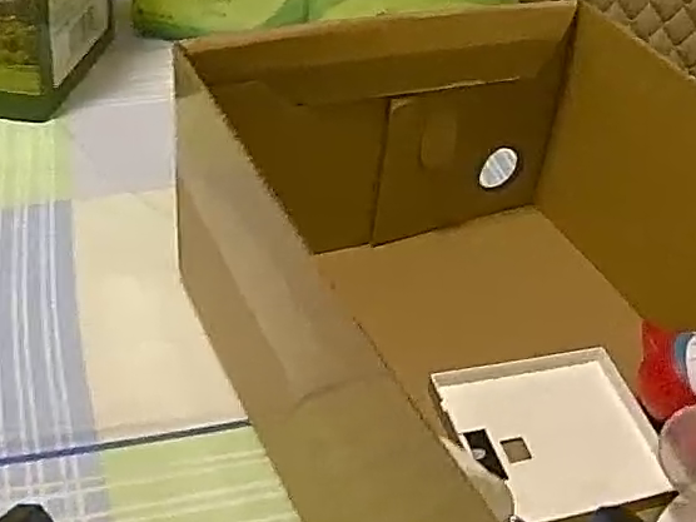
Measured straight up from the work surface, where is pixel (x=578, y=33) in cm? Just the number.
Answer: 11.4
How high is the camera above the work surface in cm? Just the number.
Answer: 30.0
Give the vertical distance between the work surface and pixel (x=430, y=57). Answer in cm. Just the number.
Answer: 10.9
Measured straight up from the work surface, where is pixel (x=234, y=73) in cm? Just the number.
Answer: 11.3
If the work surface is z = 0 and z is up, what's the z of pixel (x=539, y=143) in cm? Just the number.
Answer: 4.7
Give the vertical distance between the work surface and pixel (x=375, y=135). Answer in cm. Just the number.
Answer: 7.0
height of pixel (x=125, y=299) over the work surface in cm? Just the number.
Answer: 0.0
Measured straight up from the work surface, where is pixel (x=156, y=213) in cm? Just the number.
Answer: 0.0
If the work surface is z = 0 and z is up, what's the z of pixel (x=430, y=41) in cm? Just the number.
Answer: 11.7
